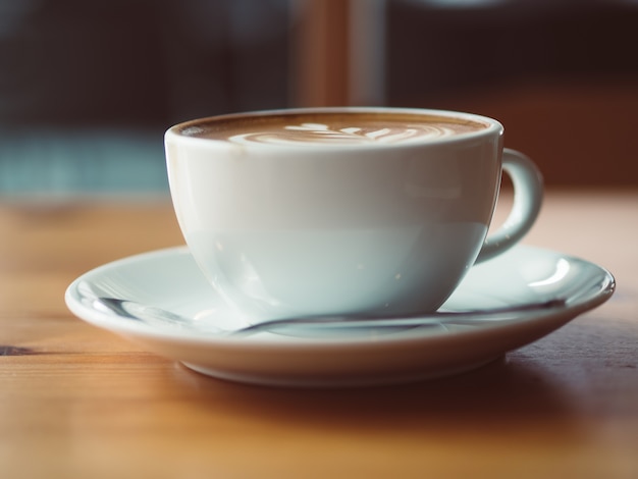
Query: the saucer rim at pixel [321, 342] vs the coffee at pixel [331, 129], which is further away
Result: the coffee
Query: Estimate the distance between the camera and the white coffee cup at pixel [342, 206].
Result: 372 mm
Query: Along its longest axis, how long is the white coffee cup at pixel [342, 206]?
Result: 101 mm
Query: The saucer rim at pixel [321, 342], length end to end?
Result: 138 mm
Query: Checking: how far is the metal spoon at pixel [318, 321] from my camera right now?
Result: 367 mm
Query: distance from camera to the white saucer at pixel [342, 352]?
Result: 335 mm
